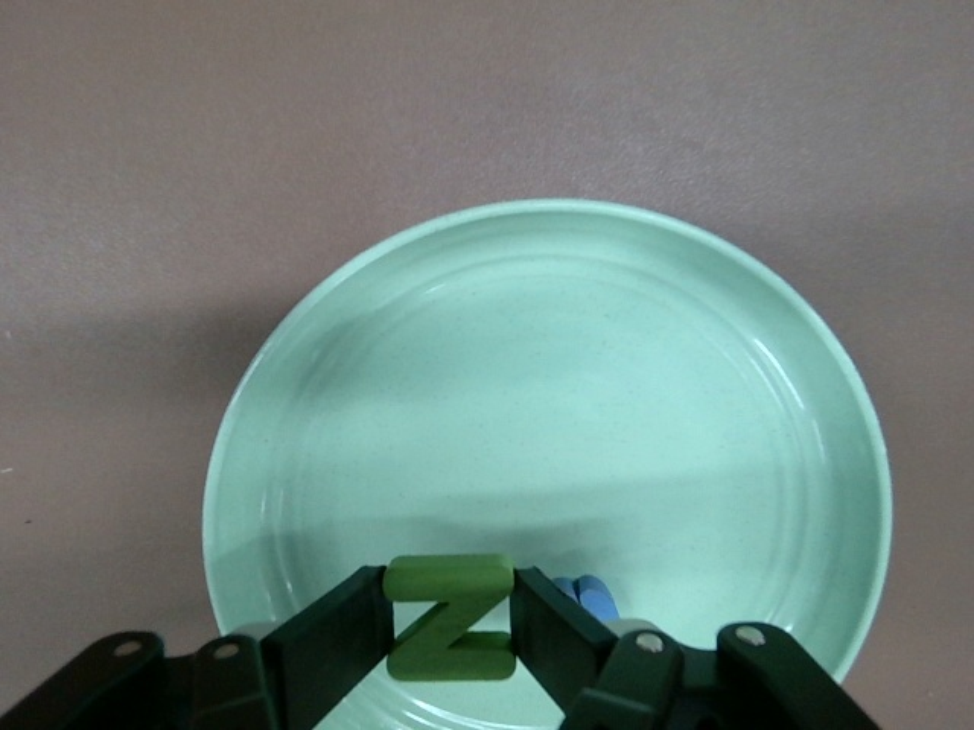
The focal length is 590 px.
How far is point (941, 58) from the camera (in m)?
0.170
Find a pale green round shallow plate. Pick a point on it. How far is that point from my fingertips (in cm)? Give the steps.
Where the fingertips would meet: pixel (451, 581), depth: about 16.4 cm
Pale green round shallow plate: pixel (569, 387), depth: about 18.2 cm
Ahead = object depth - fingertip depth = 18.2 - 16.4 = 1.8 cm
Right of the fingertips: about 3.5 cm
Down from the fingertips: about -5.4 cm
Total distance = sqrt(ahead^2 + right^2 + down^2) = sqrt(1.8^2 + 3.5^2 + (-5.4)^2) = 6.7 cm
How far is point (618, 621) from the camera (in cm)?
12.1
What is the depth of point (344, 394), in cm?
18.0
